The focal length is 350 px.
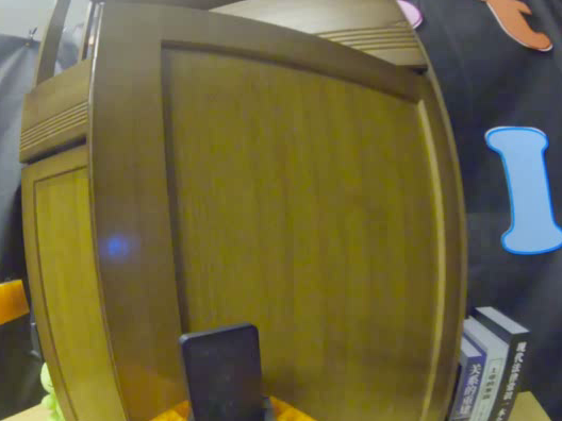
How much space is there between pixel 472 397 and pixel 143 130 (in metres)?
0.560

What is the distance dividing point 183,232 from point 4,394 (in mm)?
1001

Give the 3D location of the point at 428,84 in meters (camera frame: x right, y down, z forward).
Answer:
(0.136, -0.134, 0.273)

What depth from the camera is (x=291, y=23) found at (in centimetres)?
32.0

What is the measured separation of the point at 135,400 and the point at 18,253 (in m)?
0.891

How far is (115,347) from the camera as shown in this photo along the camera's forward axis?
0.422ft

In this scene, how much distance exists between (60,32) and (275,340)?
75.8cm

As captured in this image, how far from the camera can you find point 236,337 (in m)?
0.124

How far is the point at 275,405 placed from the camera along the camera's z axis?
128 millimetres

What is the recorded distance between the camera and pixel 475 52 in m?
0.643

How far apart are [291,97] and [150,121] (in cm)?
8.4

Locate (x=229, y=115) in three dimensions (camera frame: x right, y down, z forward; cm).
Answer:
(-2.5, -5.7, 17.2)

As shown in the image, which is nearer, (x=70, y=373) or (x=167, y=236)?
(x=167, y=236)

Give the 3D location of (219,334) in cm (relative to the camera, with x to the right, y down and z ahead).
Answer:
(-2.3, 5.4, 12.1)

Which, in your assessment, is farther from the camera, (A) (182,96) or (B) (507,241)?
(B) (507,241)

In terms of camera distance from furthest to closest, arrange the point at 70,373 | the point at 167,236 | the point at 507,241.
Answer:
the point at 507,241
the point at 70,373
the point at 167,236

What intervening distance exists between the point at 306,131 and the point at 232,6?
27.5 cm

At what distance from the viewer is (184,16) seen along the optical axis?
0.165 m

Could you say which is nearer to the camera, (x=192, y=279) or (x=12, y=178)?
(x=192, y=279)

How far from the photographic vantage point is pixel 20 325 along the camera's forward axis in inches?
26.50

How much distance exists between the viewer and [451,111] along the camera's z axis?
2.160 ft

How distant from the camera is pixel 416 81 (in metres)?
0.266

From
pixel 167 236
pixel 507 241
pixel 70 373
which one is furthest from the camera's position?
pixel 507 241
